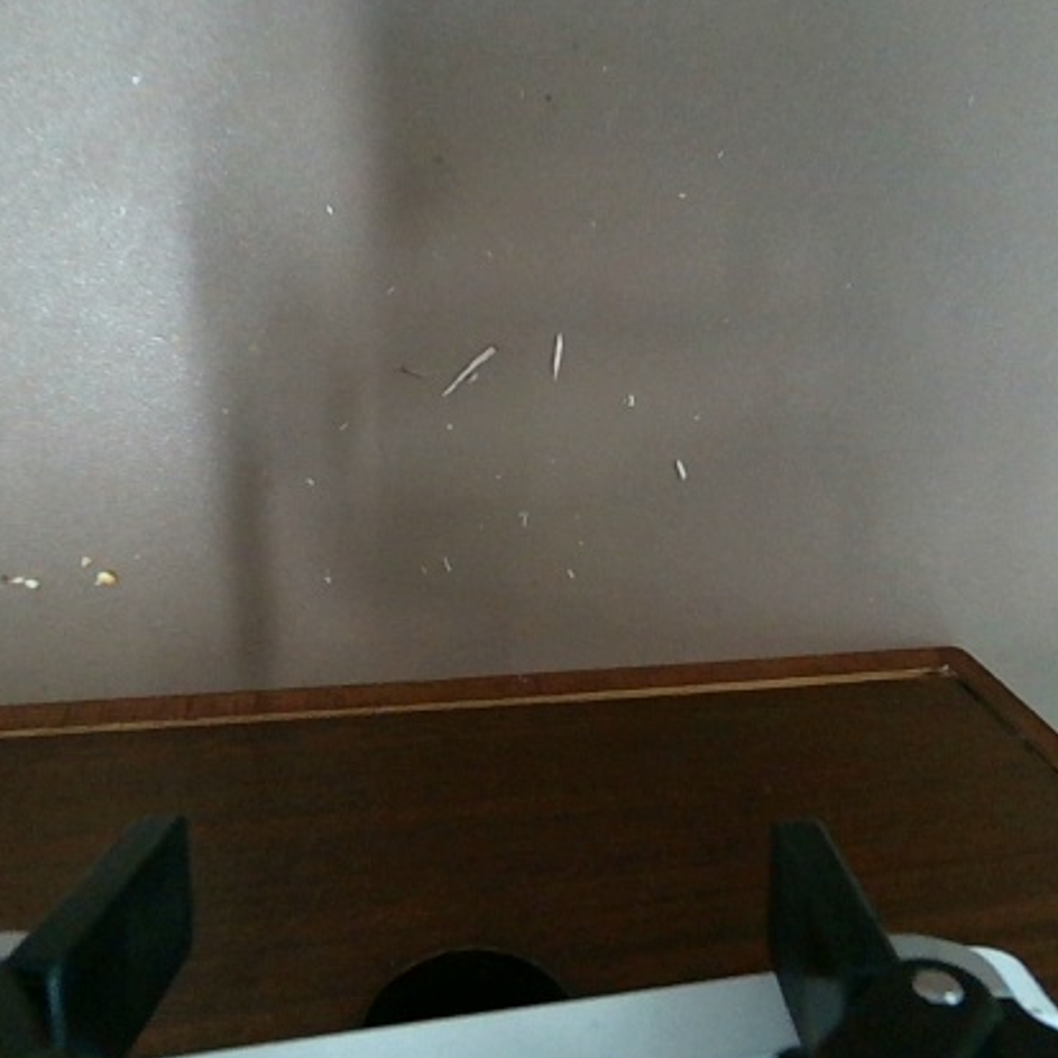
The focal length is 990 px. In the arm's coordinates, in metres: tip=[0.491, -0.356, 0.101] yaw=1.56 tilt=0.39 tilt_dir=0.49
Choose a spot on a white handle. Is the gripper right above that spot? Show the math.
White handle: pixel (589, 1028)
Where the gripper would land: (420, 555)
Offset right in the picture ≈ 0.012 m
Offset up in the picture ≈ -0.007 m
Picture right, in the arm's axes = (cos(yaw), sin(yaw)) = (cos(1.56), sin(1.56)) = (0.011, 1.000)
Picture up, in the arm's axes = (-sin(yaw), cos(yaw)) = (-1.000, 0.011)
Move = offset right × picture right + offset up × picture up = 0.012 × (0.011, 1.000) + (-0.007) × (-1.000, 0.011) = (0.007, 0.012) m
Target = tip + move = (0.491, -0.356) + (0.007, 0.012) = (0.498, -0.344) m
Distance to move = √(0.007² + 0.012²) = 0.014 m
Lined up (within 0.02 m)? 0.014 < 0.02, so yes
